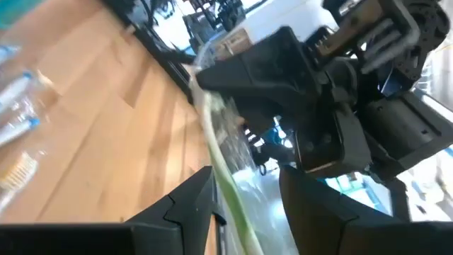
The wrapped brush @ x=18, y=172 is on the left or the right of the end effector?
left
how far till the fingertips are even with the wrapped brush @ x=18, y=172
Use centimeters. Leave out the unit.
5.9
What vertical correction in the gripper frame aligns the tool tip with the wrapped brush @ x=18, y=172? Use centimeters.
down: 3.7
